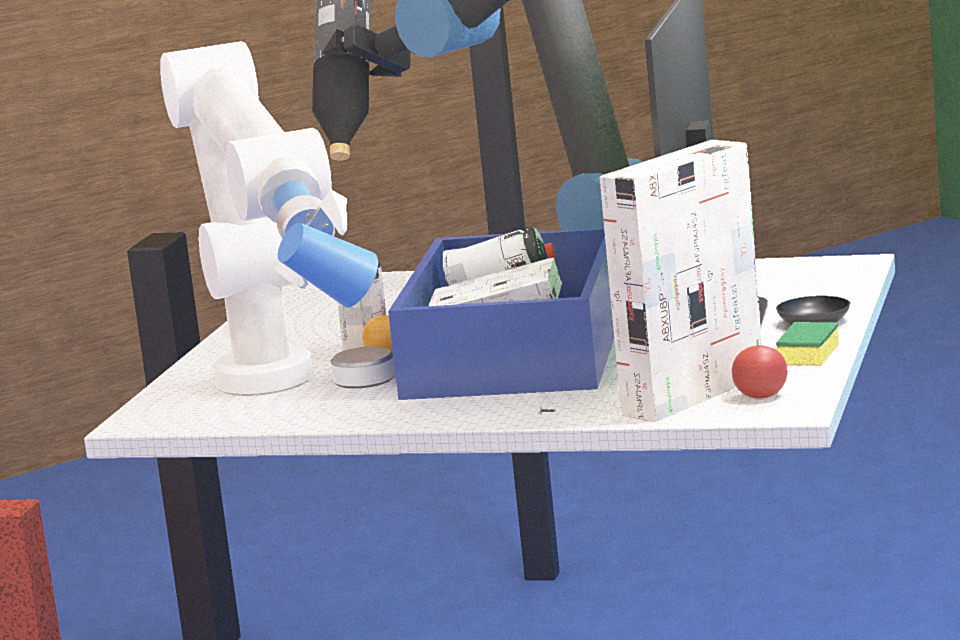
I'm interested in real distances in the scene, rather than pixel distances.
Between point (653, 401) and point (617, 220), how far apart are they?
0.23m

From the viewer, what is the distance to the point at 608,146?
3607 mm

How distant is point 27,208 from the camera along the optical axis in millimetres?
5838

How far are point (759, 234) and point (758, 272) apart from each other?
11.214 ft

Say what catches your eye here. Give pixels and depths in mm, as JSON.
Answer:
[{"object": "jar", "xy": [495, 256], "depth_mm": 3359}, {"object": "bowl", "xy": [813, 309], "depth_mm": 3423}]

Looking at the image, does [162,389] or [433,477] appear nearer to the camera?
[162,389]

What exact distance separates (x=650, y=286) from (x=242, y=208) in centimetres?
52.8

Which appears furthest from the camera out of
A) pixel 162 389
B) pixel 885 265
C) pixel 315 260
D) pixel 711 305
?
pixel 885 265

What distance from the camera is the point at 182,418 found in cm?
326.5

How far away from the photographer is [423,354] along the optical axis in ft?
10.57

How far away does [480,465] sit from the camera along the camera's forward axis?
5.66 m

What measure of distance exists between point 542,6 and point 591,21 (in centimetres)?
306.9

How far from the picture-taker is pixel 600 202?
3586 millimetres

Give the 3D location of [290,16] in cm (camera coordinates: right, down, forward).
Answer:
(-46.3, -74.2, 613.3)

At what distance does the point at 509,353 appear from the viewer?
10.517 ft

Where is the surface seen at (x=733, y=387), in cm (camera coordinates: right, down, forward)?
(31.8, 8.5, 314.4)

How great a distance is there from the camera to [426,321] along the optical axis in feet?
10.53

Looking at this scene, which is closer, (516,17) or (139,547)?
(139,547)
